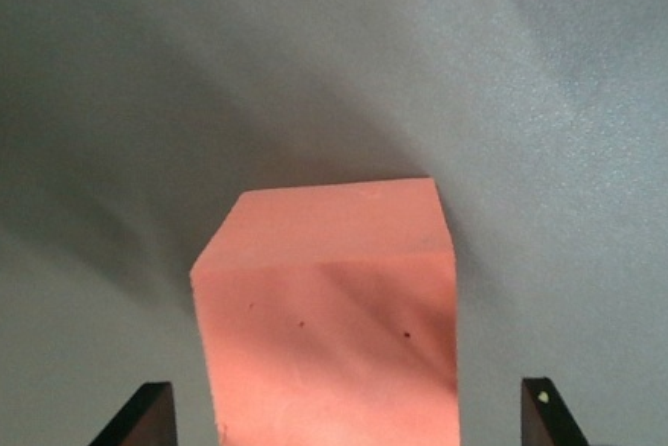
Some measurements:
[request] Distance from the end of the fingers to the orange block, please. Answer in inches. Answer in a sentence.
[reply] The straight-line distance between the gripper tips and the orange block is 1.2 inches.
